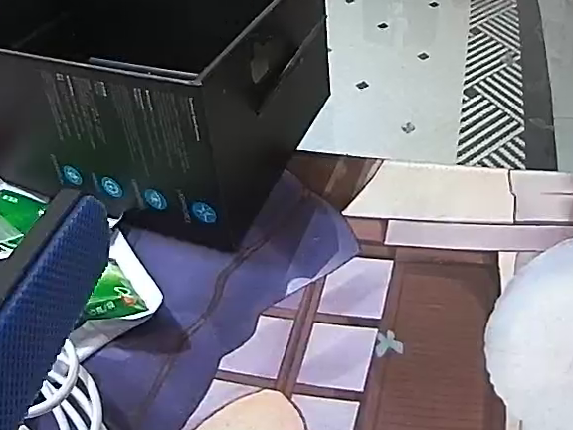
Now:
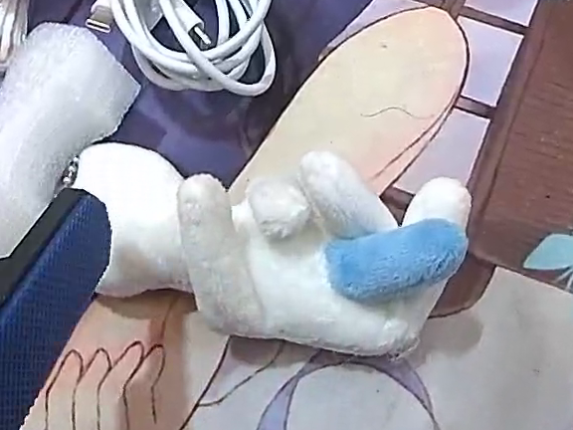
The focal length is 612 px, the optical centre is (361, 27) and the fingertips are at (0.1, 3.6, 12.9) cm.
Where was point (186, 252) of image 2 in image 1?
out of view
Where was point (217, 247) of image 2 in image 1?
out of view
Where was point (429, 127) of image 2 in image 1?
out of view
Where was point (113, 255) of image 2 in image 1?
out of view
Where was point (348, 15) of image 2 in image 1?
[187, 409]
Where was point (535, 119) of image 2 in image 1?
out of view
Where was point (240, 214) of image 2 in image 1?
out of view
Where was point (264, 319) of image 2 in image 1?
out of view
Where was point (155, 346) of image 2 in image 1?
out of view
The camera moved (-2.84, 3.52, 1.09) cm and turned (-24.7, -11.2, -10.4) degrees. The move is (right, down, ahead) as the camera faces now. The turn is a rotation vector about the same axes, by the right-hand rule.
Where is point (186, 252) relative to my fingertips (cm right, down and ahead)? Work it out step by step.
In image 1: out of view, so can't triangulate
Depth: about 11.3 cm
Right of the camera: about -3.5 cm
Down from the camera: about 4.5 cm
From the fingertips = (right, down, depth) - fingertips = (-3.5, 4.5, 11.3) - (0.1, 3.6, 12.9) = (-3.6, 0.9, -1.6) cm
Is that point where the fingertips would close? maybe
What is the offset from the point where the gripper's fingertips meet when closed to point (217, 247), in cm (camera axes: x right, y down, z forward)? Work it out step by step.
In image 1: out of view, so can't triangulate
Depth: about 11.2 cm
Right of the camera: about -2.8 cm
Down from the camera: about 4.3 cm
From the fingertips = (right, down, depth) - fingertips = (-2.8, 4.3, 11.2) - (0.1, 3.6, 12.9) = (-2.9, 0.7, -1.7) cm
Is that point where the fingertips would close? maybe
